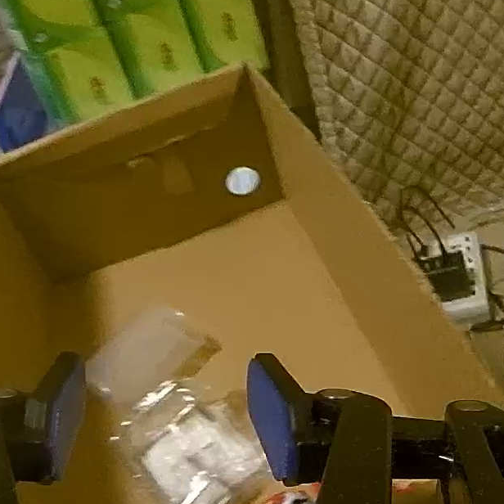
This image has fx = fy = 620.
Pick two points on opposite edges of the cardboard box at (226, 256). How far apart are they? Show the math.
Physical size ≈ 21.7 cm
Edges: (221, 389), (235, 69)
Size in the image = √((235 − 221)² + (389 − 69)²) = 320 px
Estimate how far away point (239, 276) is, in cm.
44.4
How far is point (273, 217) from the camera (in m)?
0.480
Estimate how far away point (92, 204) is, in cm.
46.1
